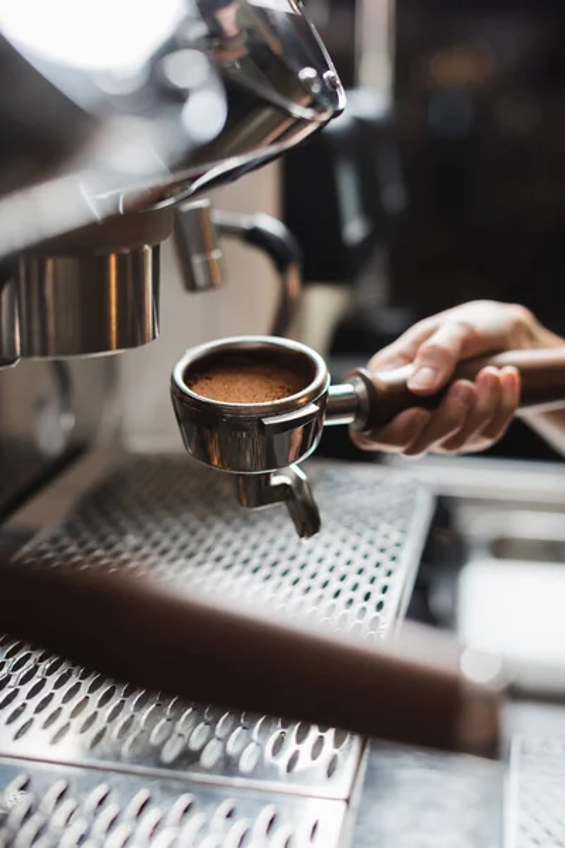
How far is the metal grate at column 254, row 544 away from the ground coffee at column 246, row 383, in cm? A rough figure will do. 20 cm
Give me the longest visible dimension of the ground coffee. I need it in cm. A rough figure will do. 5 cm
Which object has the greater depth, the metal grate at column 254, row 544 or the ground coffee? the metal grate
